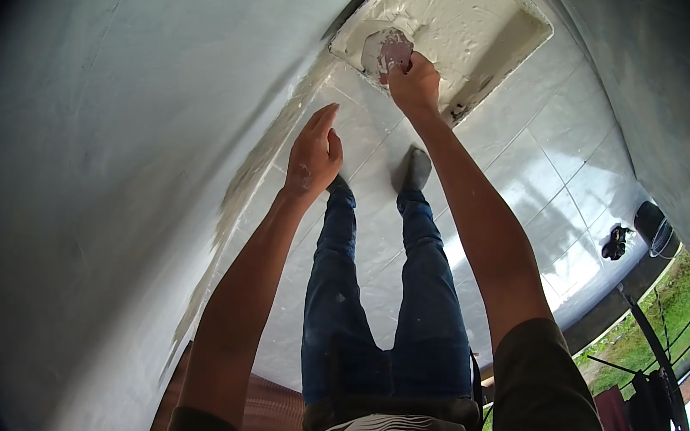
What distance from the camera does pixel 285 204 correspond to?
0.35 m

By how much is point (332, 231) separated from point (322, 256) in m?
0.13

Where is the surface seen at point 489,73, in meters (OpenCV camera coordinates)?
(0.272, -0.277, 0.399)

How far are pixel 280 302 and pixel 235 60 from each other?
145.6cm

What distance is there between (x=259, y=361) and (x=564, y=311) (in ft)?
8.48

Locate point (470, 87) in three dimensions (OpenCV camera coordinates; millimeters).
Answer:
(234, -245, 418)

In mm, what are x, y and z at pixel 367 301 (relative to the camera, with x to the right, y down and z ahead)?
(124, 482, 1421)

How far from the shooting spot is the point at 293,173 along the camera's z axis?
0.37 meters

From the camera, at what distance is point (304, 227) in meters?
1.21

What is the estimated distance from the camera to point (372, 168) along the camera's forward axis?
1039mm

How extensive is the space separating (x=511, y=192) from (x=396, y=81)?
3.216ft

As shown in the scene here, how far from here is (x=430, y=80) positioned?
31.7 centimetres

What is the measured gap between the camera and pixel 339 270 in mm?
642

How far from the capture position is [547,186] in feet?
3.18

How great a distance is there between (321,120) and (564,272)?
2732mm

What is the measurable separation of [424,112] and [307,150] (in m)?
0.17

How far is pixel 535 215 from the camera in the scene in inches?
42.18

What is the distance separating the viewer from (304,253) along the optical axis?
1.29m
